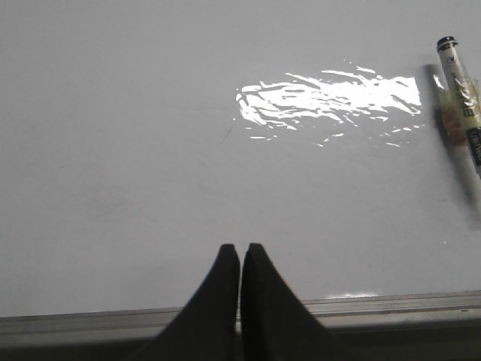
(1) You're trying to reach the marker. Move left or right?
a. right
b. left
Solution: a
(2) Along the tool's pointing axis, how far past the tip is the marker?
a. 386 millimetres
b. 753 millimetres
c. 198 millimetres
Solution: c
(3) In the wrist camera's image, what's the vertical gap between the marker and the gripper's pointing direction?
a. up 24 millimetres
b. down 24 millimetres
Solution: a
